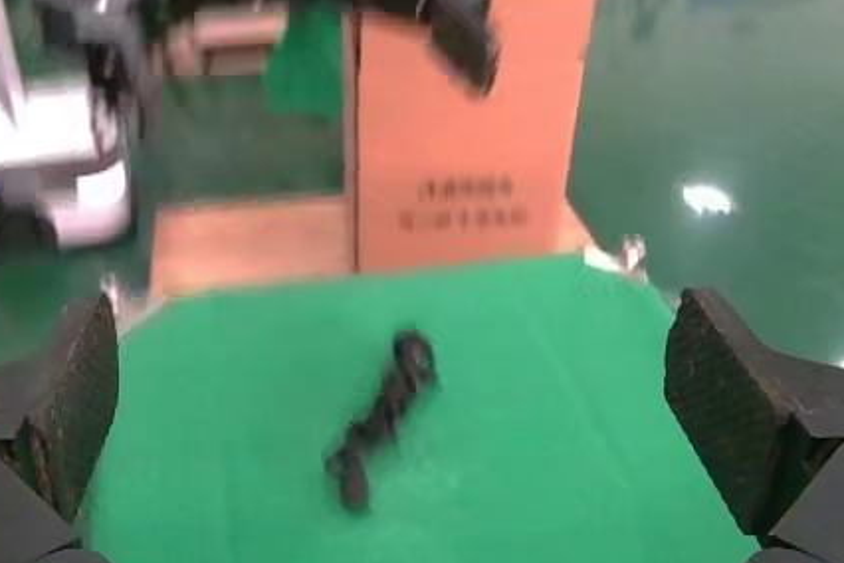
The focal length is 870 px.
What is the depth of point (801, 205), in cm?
212.5
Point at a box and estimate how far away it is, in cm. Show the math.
Pixel: (456, 155)
Edge pixels: (353, 100), (577, 109)
Apparent span = √((577 - 353)² + (109 - 100)²) = 224 px
Physical span ≈ 40.5 cm
Distance from the camera = focal length · physical span / apparent span = 870 · 40.5 / 224 = 157.3 cm
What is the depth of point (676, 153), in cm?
235.6
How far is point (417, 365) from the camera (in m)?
0.810
